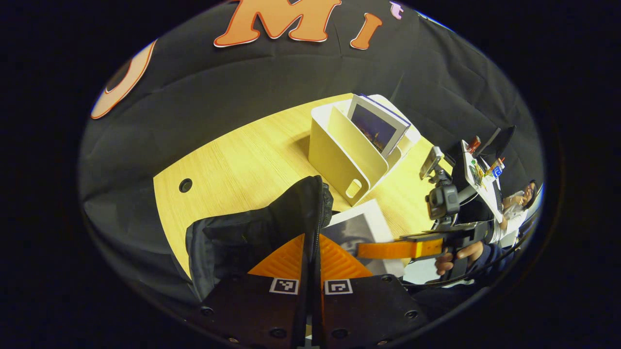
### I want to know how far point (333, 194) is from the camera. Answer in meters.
0.446 meters

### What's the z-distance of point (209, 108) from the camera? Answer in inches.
15.3 inches

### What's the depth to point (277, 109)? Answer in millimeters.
610 millimeters

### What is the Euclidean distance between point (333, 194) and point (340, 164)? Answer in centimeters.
12.4 centimeters

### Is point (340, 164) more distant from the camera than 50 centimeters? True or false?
false

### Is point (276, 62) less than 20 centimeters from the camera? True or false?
false

